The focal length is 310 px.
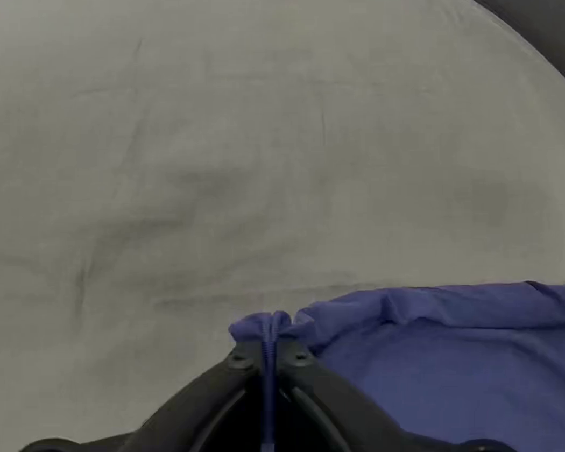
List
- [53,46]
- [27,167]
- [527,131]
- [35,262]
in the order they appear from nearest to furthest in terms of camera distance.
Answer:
[35,262], [27,167], [53,46], [527,131]

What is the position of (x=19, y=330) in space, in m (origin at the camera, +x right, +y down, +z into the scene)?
(-0.166, 0.071, 0.141)

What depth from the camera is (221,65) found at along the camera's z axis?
0.977 feet

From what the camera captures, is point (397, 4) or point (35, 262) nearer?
point (35, 262)

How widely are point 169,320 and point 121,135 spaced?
0.16 metres

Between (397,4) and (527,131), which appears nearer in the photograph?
(527,131)

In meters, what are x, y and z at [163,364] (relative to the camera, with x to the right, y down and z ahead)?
(-0.066, 0.079, 0.154)

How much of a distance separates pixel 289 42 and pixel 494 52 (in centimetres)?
53.0

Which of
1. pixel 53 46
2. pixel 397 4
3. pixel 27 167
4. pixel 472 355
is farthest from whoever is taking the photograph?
pixel 397 4

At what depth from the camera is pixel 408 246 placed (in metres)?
0.22

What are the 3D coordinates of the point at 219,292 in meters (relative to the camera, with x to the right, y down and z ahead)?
(-0.038, 0.041, 0.181)

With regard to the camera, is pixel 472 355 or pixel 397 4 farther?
pixel 397 4

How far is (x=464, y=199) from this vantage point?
25.3 cm

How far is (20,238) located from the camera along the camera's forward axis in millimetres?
169

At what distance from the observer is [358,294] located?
0.19 m

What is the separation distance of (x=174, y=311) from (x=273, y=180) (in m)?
0.12

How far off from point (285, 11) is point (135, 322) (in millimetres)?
474

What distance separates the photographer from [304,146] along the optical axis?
25.2cm

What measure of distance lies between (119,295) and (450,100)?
416mm

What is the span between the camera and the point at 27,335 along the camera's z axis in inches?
5.53

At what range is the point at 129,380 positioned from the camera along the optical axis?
14.5cm

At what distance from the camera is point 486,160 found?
291mm

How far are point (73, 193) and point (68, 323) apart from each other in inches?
3.92
